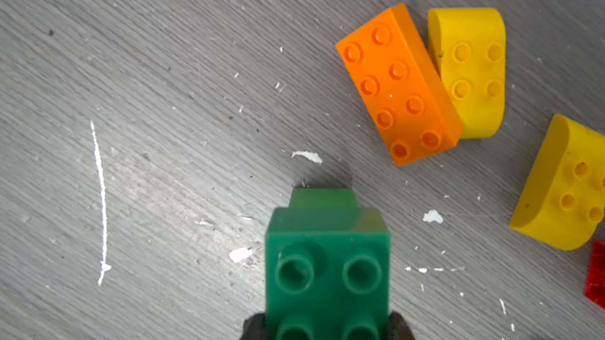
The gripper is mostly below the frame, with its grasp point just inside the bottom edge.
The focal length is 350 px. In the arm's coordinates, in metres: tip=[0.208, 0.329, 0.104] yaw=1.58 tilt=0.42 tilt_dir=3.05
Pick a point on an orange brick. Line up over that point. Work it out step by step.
Orange brick: pixel (386, 57)
Spot straight below the gripper: (333, 330)
Gap right in the image ≈ 0.026 m
Gap up in the image ≈ 0.078 m
Image right, in the arm's axes = (cos(yaw), sin(yaw)) = (cos(1.58), sin(1.58)) = (-0.009, 1.000)
Image up, in the arm's axes = (-sin(yaw), cos(yaw)) = (-1.000, -0.009)
Move = gap right * image right + gap up * image up = 0.026 * (-0.009, 1.000) + 0.078 * (-1.000, -0.009) = (-0.078, 0.025) m
New position = tip + move = (0.208, 0.329) + (-0.078, 0.025) = (0.130, 0.354) m
Distance to move = sqrt((-0.078)^2 + 0.025^2) = 0.082 m
Lined up to begin with (within 0.02 m)? 0.082 >= 0.02, so no
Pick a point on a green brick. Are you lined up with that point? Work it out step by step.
Green brick: pixel (326, 238)
Spot straight below the gripper: (333, 330)
Gap right in the image ≈ -0.003 m
Gap up in the image ≈ 0.027 m
Image right, in the arm's axes = (cos(yaw), sin(yaw)) = (cos(1.58), sin(1.58)) = (-0.009, 1.000)
Image up, in the arm's axes = (-sin(yaw), cos(yaw)) = (-1.000, -0.009)
Move = gap right * image right + gap up * image up = -0.003 * (-0.009, 1.000) + 0.027 * (-1.000, -0.009) = (-0.027, -0.003) m
New position = tip + move = (0.208, 0.329) + (-0.027, -0.003) = (0.181, 0.326) m
Distance to move = sqrt((-0.027)^2 + (-0.003)^2) = 0.027 m
Lined up (within 0.02 m)? 0.027 >= 0.02, so no
